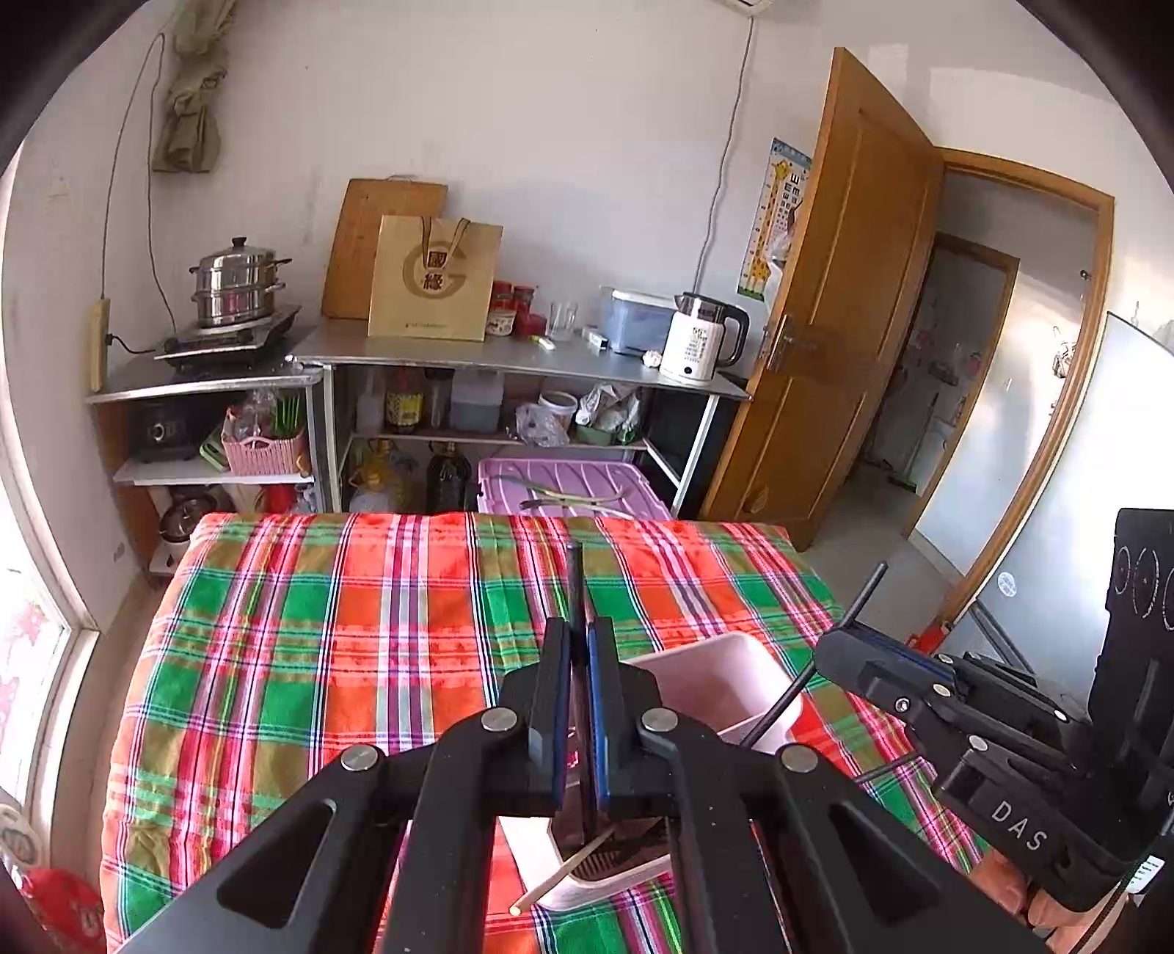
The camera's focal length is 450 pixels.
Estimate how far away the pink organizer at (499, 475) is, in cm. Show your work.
Actual size ≈ 53.5 cm
Edges: (479, 484), (652, 491)
Size in pixels = √((652 − 479)² + (491 − 484)²) = 173 px
Distance = focal length × actual size ÷ size in pixels = 450 × 53.5 ÷ 173 = 139.2 cm
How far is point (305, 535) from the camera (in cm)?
41.2
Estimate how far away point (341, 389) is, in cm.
99.2
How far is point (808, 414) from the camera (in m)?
1.391
